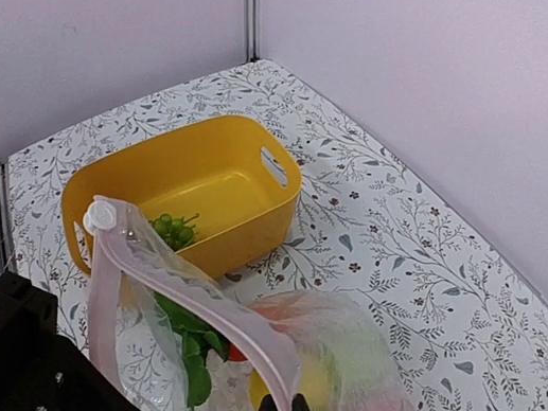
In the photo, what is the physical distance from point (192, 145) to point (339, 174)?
260mm

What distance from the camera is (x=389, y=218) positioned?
57.2cm

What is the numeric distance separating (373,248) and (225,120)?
11.88 inches

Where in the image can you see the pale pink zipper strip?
[193, 297]

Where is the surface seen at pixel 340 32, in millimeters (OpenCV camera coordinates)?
(132, -347, 659)

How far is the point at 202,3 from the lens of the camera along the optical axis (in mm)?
777

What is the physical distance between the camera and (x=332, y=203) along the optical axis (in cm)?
59.0

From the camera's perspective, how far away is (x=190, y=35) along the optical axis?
2.688 feet

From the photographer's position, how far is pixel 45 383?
0.400 feet

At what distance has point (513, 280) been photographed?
1.619 feet

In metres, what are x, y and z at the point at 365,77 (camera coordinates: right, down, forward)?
(0.177, -0.251, 0.662)

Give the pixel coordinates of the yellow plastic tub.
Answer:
(241, 225)

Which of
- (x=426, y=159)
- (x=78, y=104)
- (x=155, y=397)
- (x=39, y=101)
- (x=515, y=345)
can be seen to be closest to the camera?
(x=155, y=397)

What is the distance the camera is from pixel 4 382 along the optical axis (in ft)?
0.36

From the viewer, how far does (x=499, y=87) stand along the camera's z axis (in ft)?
1.41

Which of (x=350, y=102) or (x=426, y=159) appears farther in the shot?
(x=350, y=102)

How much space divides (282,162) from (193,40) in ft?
1.74

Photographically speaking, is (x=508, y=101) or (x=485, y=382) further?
(x=508, y=101)

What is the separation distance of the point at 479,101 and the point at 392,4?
21.8 cm
